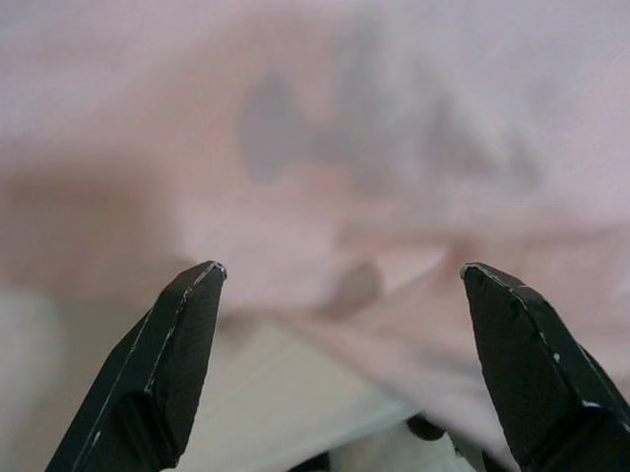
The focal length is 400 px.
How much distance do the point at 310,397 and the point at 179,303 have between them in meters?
0.165

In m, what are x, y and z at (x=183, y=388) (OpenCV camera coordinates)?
(-0.027, 0.031, 0.079)

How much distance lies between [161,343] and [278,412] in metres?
0.173

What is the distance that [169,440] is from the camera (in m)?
0.075

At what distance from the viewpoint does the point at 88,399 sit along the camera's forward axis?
6.5 cm

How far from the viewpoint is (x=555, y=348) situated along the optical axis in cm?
7.4

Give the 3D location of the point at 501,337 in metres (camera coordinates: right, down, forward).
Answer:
(0.041, 0.023, 0.090)

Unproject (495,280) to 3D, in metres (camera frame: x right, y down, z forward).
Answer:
(0.042, 0.011, 0.096)

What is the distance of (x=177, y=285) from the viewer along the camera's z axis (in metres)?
0.092

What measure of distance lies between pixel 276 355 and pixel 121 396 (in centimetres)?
15.4

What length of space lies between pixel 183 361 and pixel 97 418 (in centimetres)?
2.0

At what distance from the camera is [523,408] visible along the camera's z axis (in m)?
0.080

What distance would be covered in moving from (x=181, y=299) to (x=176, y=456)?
0.030m

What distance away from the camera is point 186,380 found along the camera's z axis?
8.1 cm

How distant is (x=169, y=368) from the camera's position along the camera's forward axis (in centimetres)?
7.3

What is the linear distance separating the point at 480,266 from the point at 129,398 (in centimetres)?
8.7

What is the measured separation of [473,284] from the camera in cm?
10.7

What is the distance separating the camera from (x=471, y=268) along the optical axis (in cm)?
11.0
